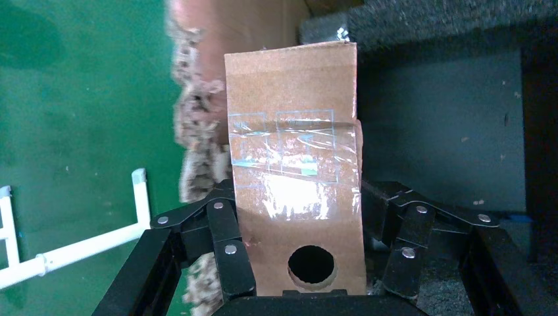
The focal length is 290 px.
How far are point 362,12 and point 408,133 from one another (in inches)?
6.18

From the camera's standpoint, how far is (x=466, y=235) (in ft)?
0.34

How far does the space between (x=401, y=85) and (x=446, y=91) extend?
49 mm

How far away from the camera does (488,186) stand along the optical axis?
0.33m

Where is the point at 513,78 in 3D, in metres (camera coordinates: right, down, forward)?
(0.251, -0.089, 0.304)

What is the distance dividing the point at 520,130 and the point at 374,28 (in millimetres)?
200

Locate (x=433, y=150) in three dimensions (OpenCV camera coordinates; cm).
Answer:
(18.4, -1.3, 34.1)

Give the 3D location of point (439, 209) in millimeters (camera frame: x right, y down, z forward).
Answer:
(65, 19, 115)

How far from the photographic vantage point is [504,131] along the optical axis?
0.31 meters

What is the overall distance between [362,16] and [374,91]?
112 mm

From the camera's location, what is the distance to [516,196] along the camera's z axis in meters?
0.32

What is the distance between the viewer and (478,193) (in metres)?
0.33

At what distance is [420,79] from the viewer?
33.6 centimetres

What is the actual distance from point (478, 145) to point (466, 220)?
0.27 meters

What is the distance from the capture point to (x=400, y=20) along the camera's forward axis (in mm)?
258

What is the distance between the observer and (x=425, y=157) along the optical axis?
345 mm

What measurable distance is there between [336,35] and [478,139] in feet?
0.66

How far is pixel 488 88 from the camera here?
31.3cm
